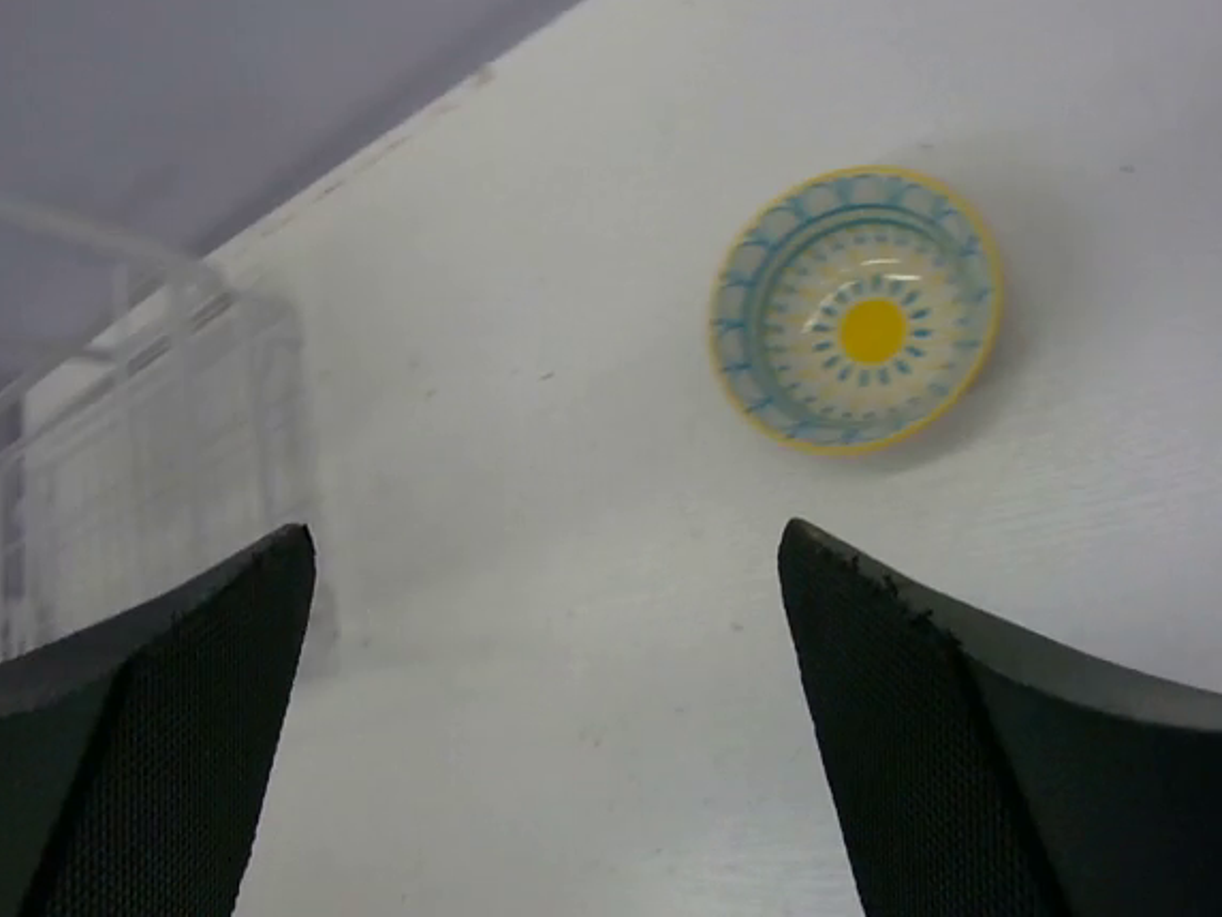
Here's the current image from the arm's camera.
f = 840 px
the bowl physical width	11.8 cm
the dish rack near column 157, row 456–the bowl near column 859, row 296 distance	60.2 cm
nearer of the dish rack and the bowl	the bowl
